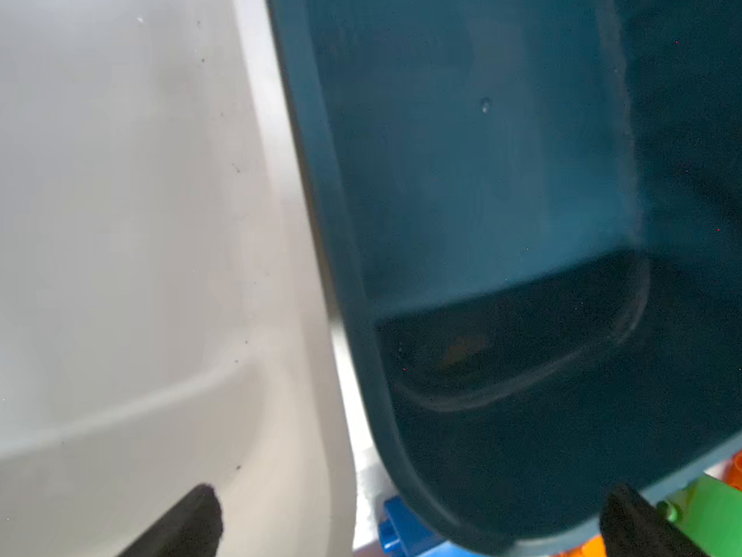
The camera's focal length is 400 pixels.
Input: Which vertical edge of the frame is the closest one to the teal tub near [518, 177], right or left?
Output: Right
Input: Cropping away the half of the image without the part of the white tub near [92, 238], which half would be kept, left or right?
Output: Left
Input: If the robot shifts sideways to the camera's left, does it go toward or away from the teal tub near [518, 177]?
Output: Away from
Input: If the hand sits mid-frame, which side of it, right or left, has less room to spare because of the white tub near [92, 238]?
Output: Left
